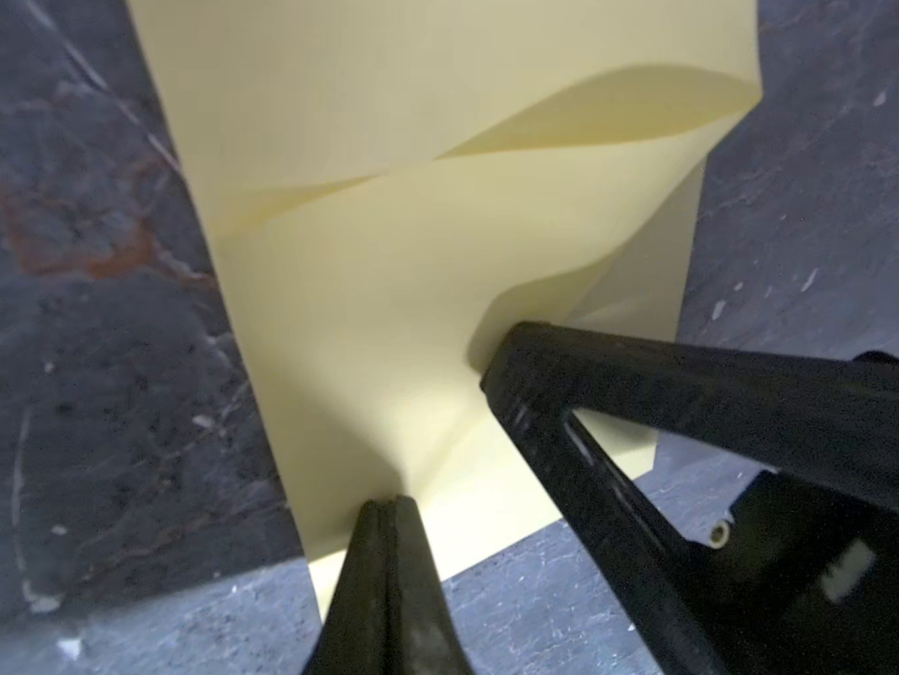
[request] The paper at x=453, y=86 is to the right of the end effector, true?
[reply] yes
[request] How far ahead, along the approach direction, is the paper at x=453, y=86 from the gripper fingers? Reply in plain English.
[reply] The axial distance from the jaws to the paper at x=453, y=86 is 1.0 cm.
